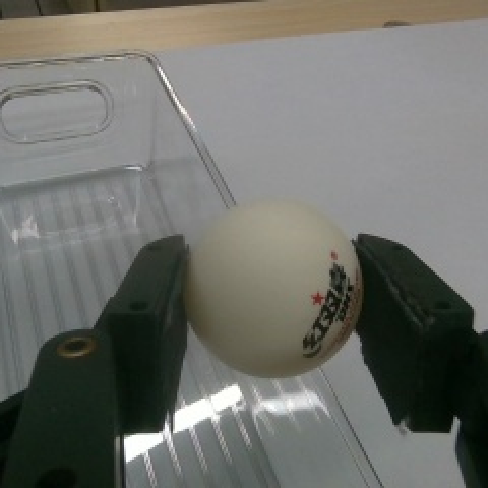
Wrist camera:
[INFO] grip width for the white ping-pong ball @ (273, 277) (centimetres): 3.3
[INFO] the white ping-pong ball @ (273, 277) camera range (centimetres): 7.1
